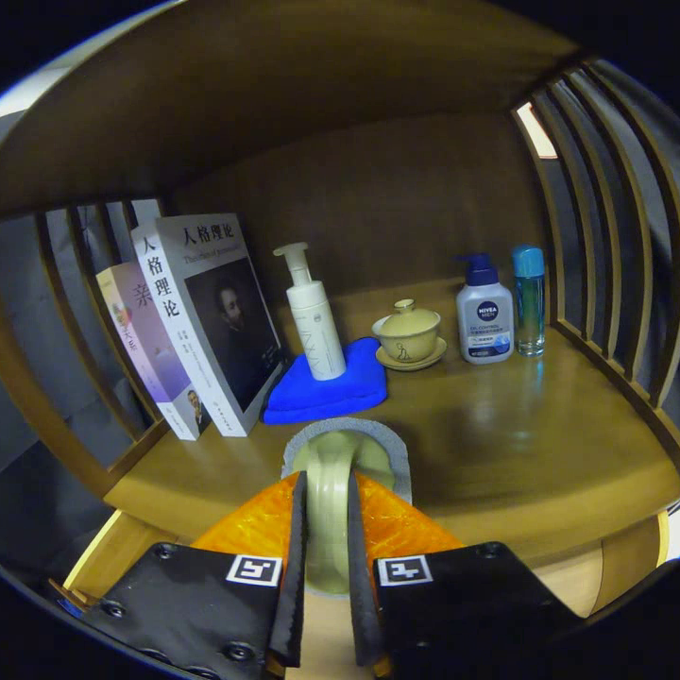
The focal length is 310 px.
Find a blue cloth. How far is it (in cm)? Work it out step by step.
Pixel: (307, 399)
Endpoints: (268, 400), (384, 368)
Apparent size = √((384 − 268)² + (400 − 368)²) = 120 px
Real size ≈ 13.2 cm
Depth = focal length × real size ÷ apparent size = 310 × 13.2 ÷ 120 = 34.1 cm
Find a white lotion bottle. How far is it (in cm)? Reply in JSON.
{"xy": [307, 294], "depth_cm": 32.6}
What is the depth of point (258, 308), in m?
0.39
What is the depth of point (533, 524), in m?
0.13
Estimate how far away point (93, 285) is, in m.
0.27
